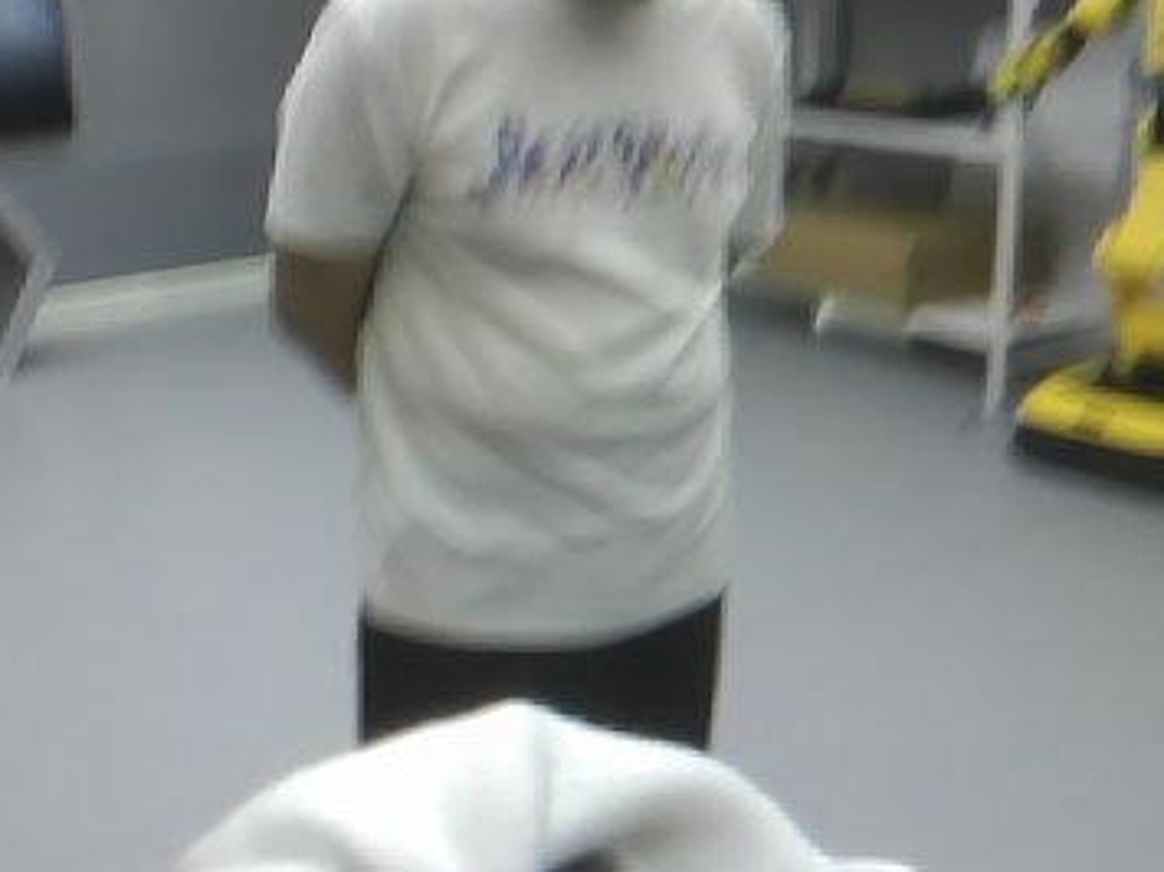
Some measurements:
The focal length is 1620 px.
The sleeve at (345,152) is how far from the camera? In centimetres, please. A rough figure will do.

136 centimetres

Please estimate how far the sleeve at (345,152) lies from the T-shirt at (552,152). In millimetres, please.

173 millimetres

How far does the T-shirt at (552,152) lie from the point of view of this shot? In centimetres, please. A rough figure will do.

135 centimetres

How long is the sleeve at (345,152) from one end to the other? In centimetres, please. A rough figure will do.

20 centimetres

